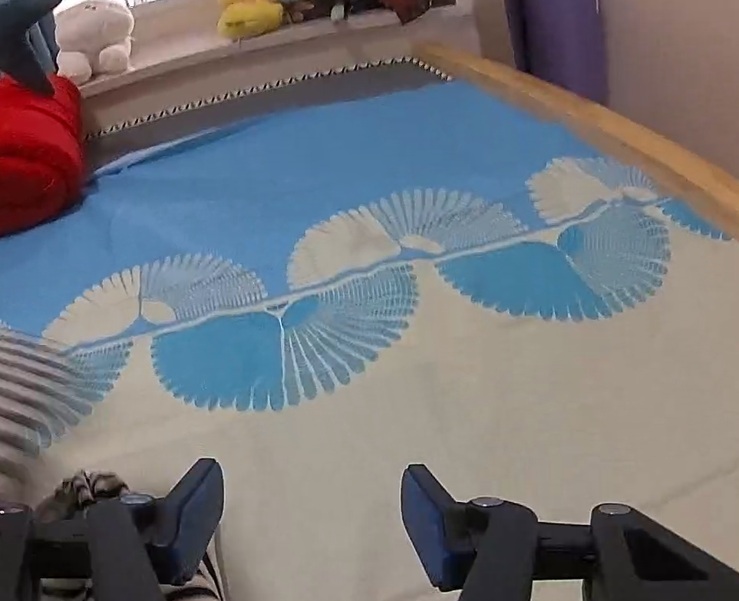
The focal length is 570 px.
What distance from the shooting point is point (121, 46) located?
50.03 inches

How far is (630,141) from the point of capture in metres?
0.691

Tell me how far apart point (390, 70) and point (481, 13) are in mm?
308

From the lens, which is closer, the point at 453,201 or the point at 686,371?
the point at 686,371

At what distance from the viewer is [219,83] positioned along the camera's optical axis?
130.3 cm

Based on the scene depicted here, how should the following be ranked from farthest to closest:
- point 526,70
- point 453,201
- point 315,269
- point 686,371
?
point 526,70
point 453,201
point 315,269
point 686,371

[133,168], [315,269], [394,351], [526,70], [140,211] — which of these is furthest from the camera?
[526,70]

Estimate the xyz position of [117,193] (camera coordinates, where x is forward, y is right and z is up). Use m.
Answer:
(0.913, -0.430, 0.192)

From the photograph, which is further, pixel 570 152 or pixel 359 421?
pixel 570 152

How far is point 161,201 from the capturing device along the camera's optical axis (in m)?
0.841

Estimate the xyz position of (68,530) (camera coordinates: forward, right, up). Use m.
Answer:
(0.079, -0.049, -0.037)

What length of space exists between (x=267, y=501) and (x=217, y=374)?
6.14 inches

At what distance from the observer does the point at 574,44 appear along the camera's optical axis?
1132 millimetres

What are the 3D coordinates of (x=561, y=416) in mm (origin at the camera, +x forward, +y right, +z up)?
(391, 139, -81)

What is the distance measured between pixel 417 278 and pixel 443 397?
16.7 cm

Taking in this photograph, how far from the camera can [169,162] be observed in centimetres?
99.4

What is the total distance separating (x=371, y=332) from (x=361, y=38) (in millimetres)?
1079

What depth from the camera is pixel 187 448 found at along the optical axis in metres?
0.416

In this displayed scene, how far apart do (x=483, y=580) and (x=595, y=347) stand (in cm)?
41.2

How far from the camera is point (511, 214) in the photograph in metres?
0.637

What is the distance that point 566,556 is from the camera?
8.2cm

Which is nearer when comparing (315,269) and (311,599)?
(311,599)

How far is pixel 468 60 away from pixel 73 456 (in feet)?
3.601
